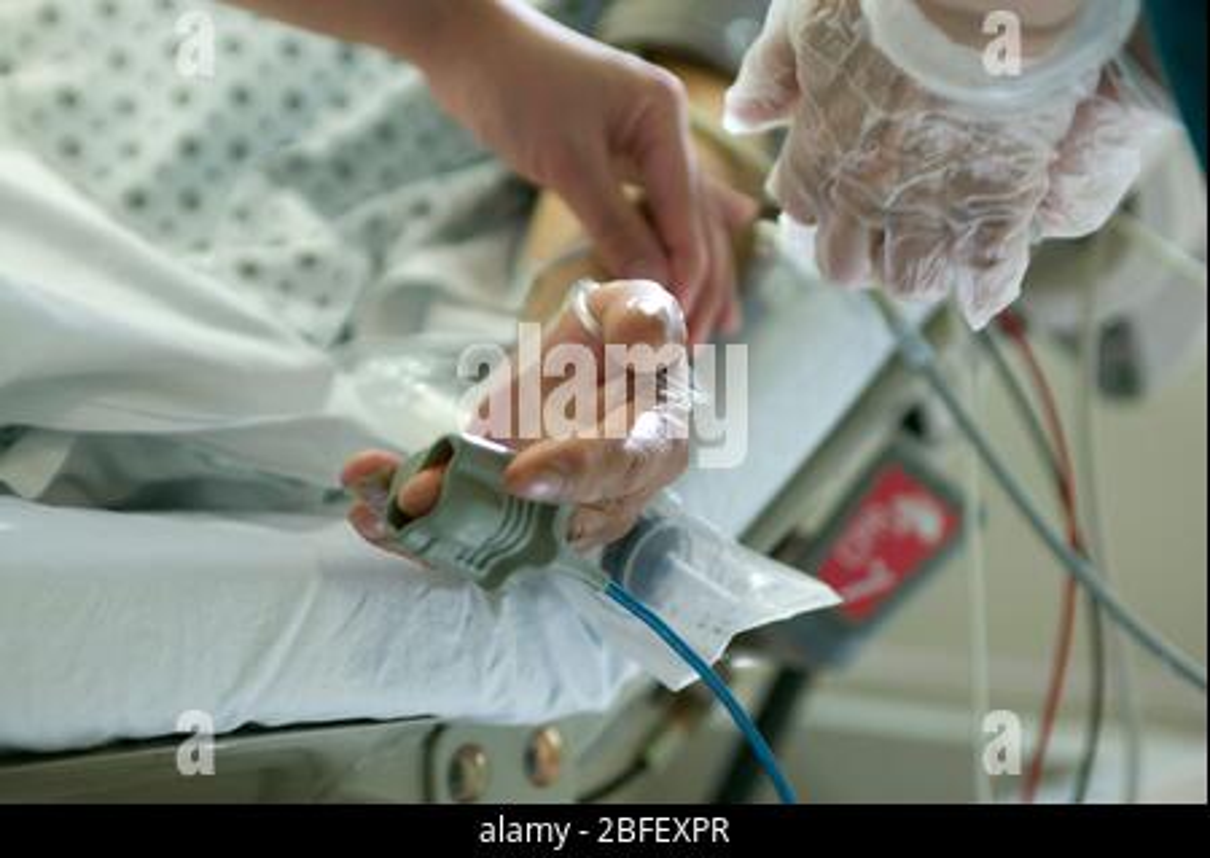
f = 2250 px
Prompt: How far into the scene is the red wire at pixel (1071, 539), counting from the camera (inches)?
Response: About 50.5in

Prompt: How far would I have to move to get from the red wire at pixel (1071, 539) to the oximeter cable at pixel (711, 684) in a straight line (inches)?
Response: About 17.9in

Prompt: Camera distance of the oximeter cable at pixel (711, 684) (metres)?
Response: About 0.890m

